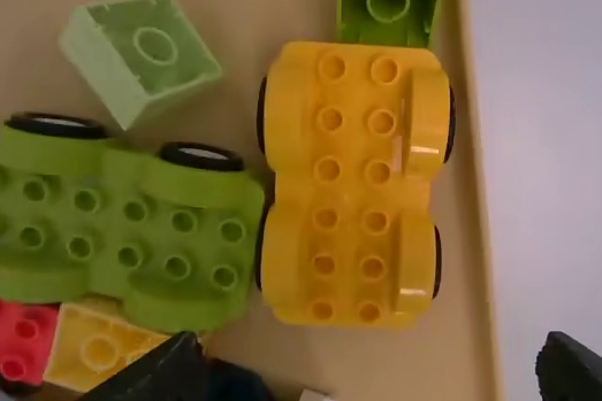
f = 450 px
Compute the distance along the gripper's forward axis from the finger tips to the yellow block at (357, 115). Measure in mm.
69 mm
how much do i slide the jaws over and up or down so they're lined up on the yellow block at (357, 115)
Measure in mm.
left by 3 mm, up by 33 mm
